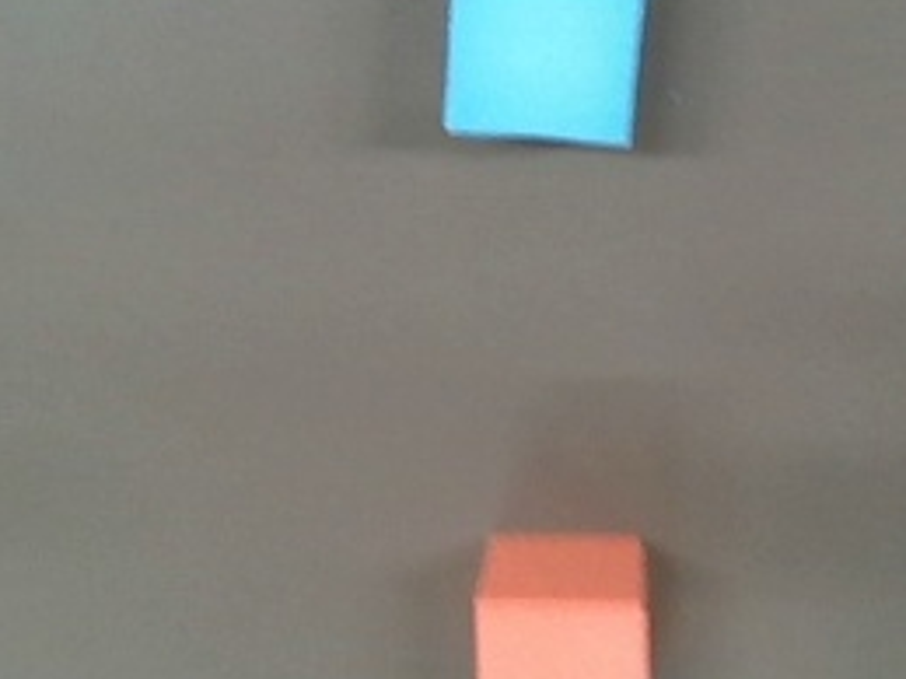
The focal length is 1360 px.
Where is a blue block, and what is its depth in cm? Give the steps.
Pixel: (547, 40)
Opposite edges: (446, 41), (645, 56)
Apparent size = sqrt((645 - 446)^2 + (56 - 41)^2) = 200 px
Real size: about 6.6 cm
Depth = focal length * real size / apparent size = 1360 * 6.6 / 200 = 44.9 cm
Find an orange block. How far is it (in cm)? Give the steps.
Pixel: (564, 645)
Opposite edges: (473, 651), (652, 651)
Apparent size = 652 - 473 = 179 px
Real size: about 6.4 cm
Depth = focal length * real size / apparent size = 1360 * 6.4 / 179 = 48.6 cm
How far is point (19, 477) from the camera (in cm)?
54.7
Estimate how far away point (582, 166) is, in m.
0.505
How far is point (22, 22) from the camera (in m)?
0.508
